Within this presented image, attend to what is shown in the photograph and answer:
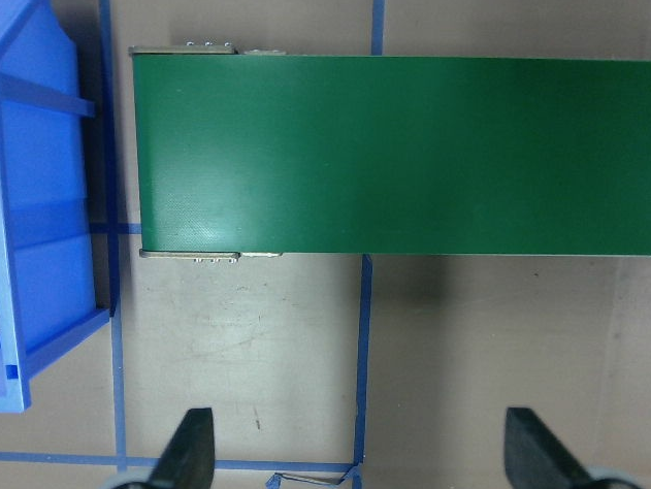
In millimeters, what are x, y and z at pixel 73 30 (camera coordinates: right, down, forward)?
(-222, -189, 422)

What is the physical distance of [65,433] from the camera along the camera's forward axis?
1.580 feet

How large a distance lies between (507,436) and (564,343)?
1.212 feet

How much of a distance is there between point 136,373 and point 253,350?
0.118 meters

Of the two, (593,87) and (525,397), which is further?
(525,397)

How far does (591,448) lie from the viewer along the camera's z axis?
48.2 cm

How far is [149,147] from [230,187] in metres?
0.069

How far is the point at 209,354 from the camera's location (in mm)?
468

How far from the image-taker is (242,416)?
0.478 meters

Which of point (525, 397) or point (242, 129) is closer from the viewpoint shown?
point (242, 129)

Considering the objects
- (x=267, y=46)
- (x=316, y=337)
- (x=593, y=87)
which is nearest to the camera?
(x=593, y=87)

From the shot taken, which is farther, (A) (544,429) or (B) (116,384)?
(B) (116,384)

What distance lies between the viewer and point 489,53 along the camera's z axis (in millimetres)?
424

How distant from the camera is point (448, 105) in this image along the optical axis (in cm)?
36.5

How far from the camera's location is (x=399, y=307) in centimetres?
46.0

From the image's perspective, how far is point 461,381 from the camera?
0.471m

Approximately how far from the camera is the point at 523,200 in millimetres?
375

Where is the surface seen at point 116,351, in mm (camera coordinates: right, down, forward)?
(-205, 104, 468)

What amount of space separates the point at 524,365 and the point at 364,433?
17.2 cm

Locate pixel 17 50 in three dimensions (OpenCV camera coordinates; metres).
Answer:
(-0.211, -0.133, 0.327)

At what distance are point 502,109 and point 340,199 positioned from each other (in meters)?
0.141

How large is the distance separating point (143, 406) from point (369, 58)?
1.274 feet

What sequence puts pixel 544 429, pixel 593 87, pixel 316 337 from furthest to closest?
pixel 316 337, pixel 593 87, pixel 544 429
